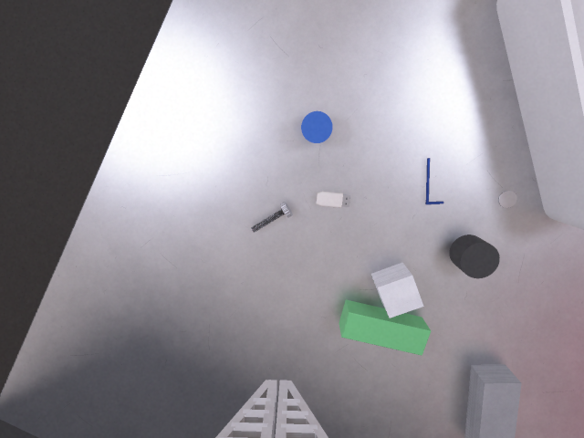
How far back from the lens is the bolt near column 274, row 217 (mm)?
Approximately 418 mm.
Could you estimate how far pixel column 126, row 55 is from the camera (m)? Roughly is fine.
Pixel column 126, row 55 sits about 1.23 m away.
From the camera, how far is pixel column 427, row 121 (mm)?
I'd say 398 mm.
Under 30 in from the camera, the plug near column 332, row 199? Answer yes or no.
yes
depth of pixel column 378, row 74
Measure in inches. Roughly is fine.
15 in.
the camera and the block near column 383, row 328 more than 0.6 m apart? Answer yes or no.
no
